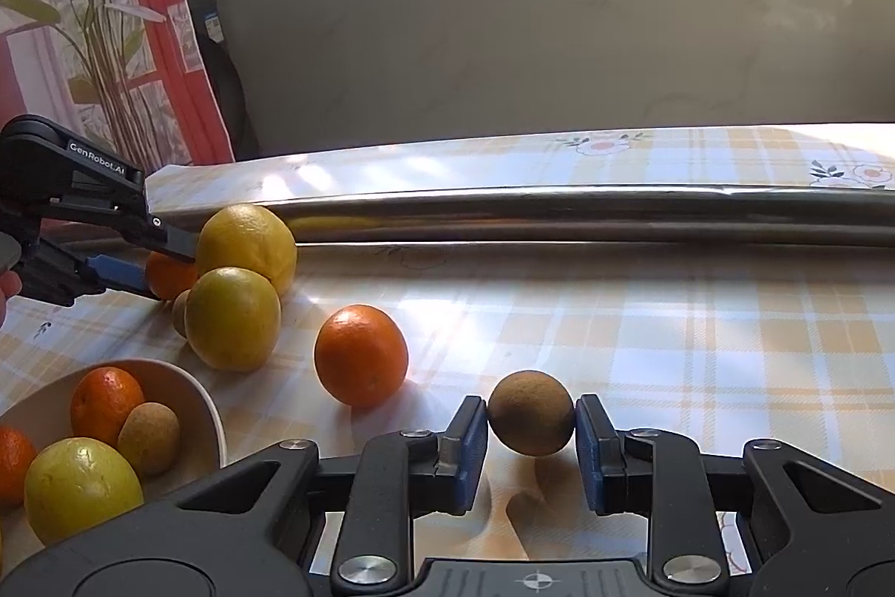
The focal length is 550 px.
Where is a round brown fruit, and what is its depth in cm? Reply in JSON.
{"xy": [532, 412], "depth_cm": 13.1}
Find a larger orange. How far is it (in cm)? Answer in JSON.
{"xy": [362, 353], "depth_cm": 19.0}
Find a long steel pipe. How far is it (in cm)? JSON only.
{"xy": [630, 205], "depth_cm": 25.5}
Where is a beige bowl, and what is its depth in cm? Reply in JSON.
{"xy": [203, 404], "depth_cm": 17.2}
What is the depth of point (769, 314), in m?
0.210
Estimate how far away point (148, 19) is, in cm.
77.5
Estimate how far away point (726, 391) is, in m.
0.182
